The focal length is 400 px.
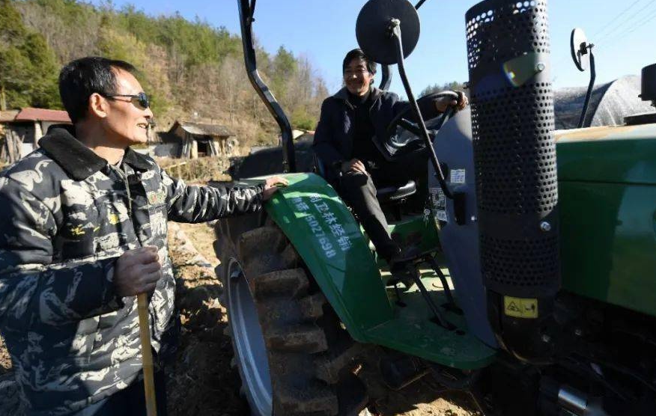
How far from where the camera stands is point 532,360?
1.13 meters

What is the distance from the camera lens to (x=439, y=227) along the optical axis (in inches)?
64.0

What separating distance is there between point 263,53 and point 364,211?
210 feet

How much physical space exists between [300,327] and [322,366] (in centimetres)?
17

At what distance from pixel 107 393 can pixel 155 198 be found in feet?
2.47

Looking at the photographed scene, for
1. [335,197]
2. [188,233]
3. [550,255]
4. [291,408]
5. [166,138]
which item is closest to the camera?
[550,255]

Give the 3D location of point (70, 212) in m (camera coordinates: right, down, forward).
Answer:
(-0.88, 0.02, 1.37)

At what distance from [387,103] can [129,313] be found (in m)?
1.95

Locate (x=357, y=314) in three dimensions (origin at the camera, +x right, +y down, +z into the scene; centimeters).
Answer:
(11, 41, 157)

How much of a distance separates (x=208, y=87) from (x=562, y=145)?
5708cm

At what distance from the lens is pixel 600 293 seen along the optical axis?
116cm

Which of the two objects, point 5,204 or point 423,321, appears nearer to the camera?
point 5,204

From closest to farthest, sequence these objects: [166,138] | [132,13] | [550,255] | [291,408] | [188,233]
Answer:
1. [550,255]
2. [291,408]
3. [188,233]
4. [166,138]
5. [132,13]

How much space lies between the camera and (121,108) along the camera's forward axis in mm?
1514

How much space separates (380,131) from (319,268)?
1.24 meters

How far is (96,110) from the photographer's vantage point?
147 cm

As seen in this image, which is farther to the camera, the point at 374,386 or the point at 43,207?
the point at 374,386

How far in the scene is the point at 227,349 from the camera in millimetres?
2951

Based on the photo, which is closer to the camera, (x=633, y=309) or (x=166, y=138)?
(x=633, y=309)

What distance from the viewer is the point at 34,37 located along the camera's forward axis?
30214mm

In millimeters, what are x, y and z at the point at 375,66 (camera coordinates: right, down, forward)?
(327, -975, 2724)

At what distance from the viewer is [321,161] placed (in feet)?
8.27

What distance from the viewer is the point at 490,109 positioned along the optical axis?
3.30 feet
